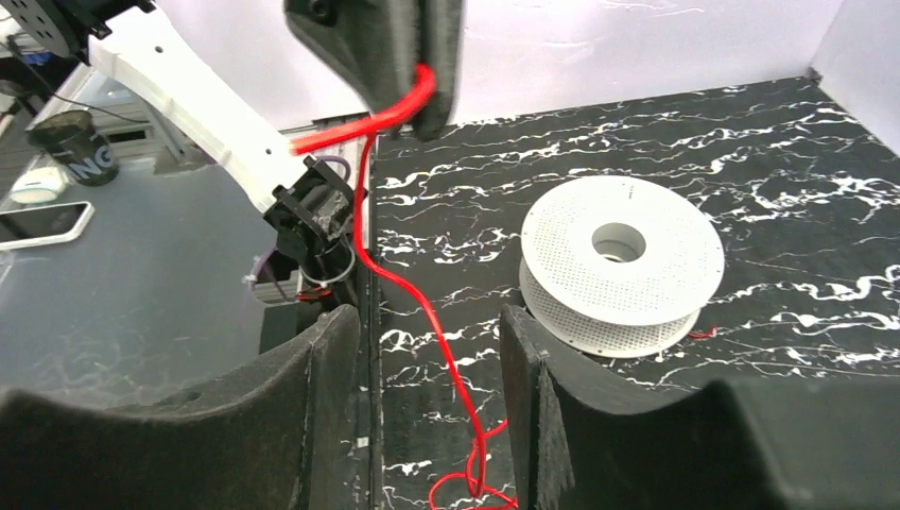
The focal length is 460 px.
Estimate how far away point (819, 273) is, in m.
0.507
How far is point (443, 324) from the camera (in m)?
0.509
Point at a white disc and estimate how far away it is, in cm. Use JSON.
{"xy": [601, 339], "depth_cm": 47.6}
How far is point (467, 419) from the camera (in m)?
0.441
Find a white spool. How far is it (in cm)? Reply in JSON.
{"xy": [594, 227], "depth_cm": 48.8}
